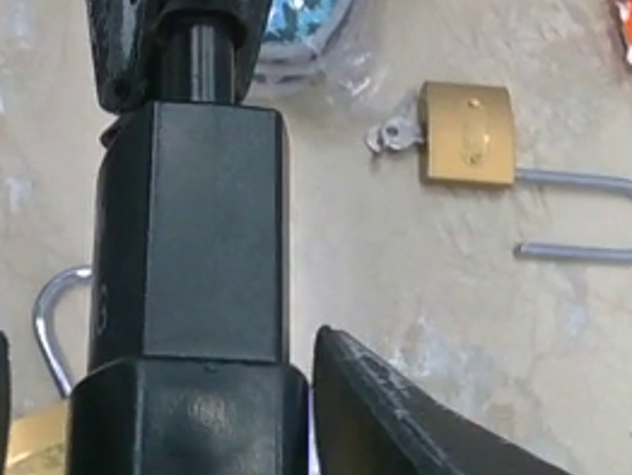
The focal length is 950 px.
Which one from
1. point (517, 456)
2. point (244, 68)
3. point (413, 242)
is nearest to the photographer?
point (517, 456)

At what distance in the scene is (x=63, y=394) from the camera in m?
0.43

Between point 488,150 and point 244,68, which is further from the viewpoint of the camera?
point 488,150

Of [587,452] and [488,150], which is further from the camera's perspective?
[488,150]

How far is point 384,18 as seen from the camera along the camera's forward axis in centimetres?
54.6

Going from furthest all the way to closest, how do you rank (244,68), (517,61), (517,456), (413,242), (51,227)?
(517,61)
(413,242)
(51,227)
(244,68)
(517,456)

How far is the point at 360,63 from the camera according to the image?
1.644 feet

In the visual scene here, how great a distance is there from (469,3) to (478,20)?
0.01m

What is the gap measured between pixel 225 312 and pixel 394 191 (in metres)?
0.41

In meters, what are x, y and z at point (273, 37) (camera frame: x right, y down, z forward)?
(-0.021, -0.098, 0.465)

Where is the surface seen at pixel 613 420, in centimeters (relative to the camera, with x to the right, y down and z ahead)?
(14.1, 8.8, 48.1)

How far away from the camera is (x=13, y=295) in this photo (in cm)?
45.0

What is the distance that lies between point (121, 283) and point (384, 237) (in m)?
0.39

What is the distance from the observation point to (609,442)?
476mm

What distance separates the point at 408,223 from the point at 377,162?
0.04m

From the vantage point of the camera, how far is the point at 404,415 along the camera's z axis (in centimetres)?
10.6

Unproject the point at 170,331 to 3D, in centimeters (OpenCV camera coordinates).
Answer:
(-1.6, 1.0, 10.2)

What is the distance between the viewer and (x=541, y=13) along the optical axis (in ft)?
1.85

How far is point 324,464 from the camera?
129 mm

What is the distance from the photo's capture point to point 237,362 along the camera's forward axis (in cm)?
10.2

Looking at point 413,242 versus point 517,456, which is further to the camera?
point 413,242

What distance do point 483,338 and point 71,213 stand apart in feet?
0.70

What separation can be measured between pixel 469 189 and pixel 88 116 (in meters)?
0.20
